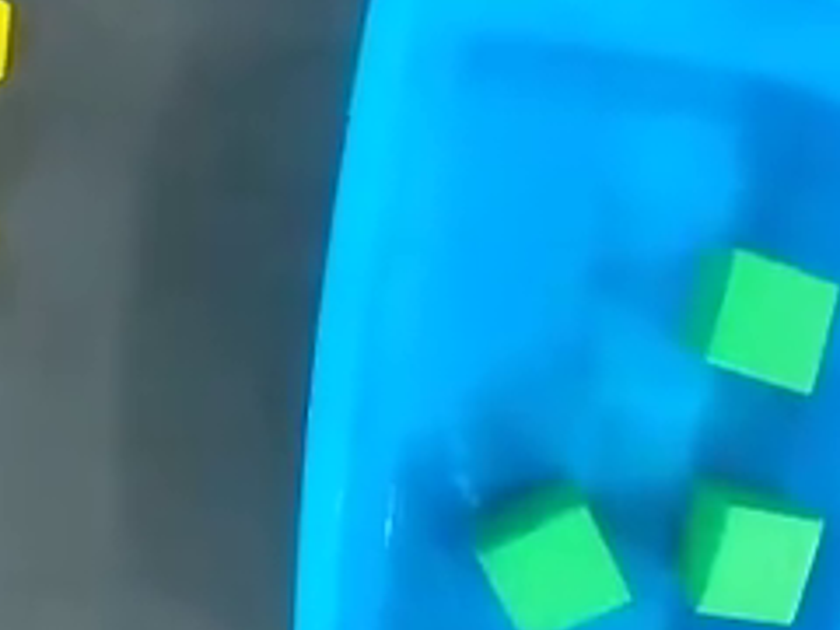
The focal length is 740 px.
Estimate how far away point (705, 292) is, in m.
0.187
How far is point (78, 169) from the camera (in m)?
0.199
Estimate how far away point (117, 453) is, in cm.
21.4
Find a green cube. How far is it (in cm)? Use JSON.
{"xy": [551, 565], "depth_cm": 17.9}
